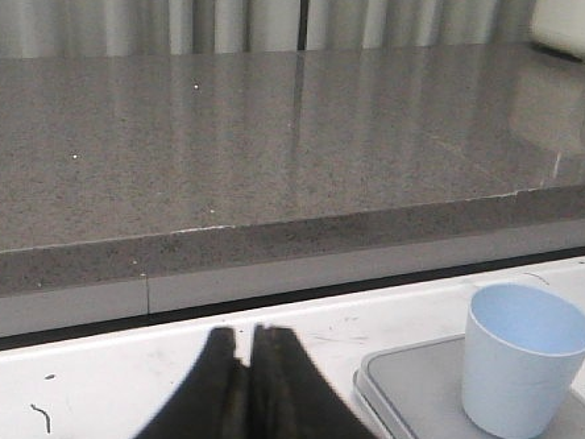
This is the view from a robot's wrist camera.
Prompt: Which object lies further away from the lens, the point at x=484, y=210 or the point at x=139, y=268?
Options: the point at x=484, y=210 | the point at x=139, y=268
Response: the point at x=484, y=210

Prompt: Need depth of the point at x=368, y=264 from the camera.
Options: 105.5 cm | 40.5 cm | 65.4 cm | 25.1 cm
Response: 65.4 cm

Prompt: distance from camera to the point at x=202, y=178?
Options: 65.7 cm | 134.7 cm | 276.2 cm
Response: 65.7 cm

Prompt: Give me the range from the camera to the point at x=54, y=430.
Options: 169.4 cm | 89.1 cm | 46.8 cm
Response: 46.8 cm

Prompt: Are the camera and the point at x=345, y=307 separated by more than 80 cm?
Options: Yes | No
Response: No

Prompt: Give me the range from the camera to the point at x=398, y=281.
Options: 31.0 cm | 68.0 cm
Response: 68.0 cm

